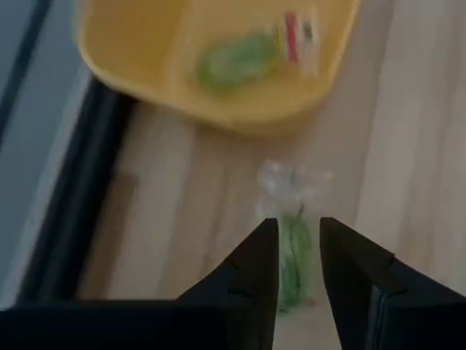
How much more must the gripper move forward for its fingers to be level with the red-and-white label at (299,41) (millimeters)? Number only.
91
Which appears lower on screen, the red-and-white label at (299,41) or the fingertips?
the fingertips
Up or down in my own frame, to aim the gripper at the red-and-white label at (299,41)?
up
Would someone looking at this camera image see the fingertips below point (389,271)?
no
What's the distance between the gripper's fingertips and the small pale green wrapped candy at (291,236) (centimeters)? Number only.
4.5
